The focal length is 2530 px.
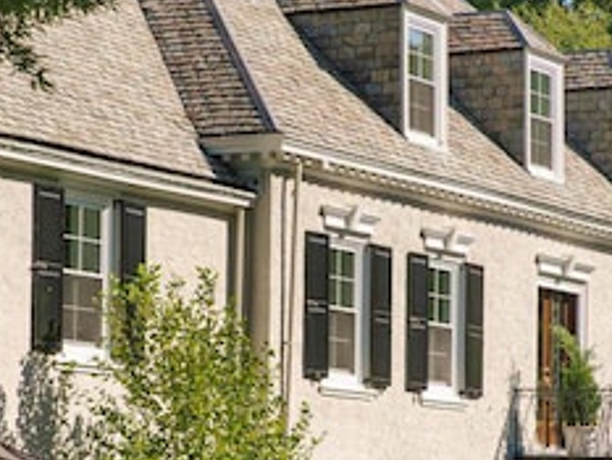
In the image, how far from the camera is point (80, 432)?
2448cm

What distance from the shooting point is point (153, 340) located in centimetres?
2401

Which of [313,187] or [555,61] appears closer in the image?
[313,187]

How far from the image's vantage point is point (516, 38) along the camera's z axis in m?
32.1

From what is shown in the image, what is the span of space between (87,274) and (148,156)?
1458 mm

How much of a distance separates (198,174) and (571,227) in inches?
314

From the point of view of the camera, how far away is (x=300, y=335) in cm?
2715

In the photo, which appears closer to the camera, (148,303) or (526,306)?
(148,303)

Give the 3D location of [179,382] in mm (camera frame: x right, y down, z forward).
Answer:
(-1174, 1419, 23593)

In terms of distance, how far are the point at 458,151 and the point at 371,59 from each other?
1802 millimetres

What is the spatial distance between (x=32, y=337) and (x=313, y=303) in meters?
4.34

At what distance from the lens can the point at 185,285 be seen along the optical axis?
2576cm

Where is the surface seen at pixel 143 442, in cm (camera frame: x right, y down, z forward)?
(-151, 197, 2342)

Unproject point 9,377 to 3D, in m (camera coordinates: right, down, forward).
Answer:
(-2.76, 1.37, 23.61)

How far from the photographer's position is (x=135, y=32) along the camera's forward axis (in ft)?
91.6

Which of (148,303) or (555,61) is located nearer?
(148,303)

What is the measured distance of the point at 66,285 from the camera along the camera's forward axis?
24.5 meters

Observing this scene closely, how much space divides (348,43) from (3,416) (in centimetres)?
818

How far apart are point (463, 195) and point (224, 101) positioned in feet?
13.3

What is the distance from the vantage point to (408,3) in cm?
2965

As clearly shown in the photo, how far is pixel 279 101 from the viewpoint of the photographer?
27.5 m
